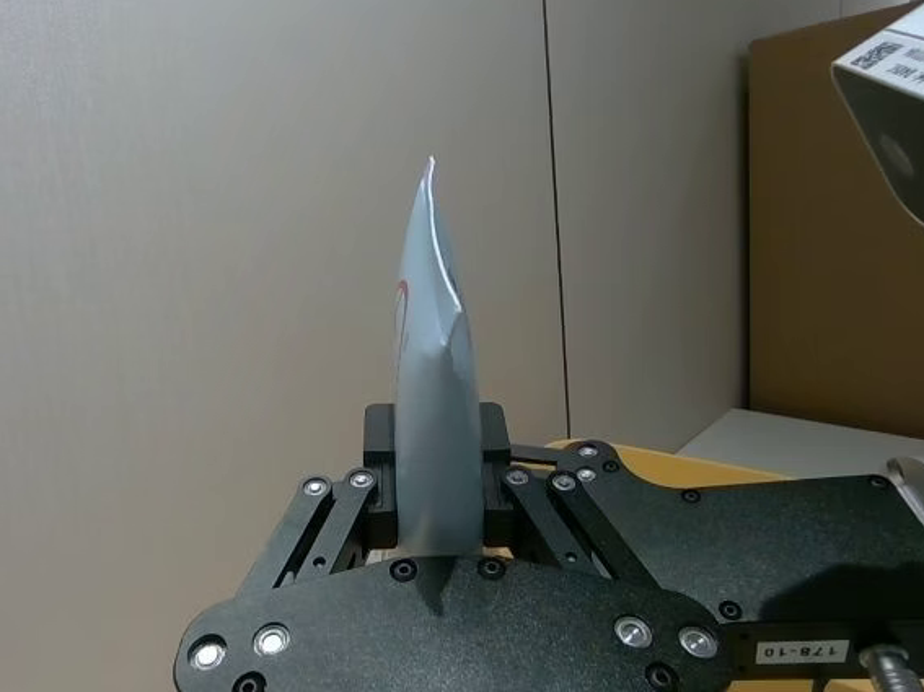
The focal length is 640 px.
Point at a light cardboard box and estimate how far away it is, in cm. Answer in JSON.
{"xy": [843, 264], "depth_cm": 79.8}
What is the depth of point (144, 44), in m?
0.33
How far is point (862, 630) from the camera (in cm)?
15.0
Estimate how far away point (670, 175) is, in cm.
74.1
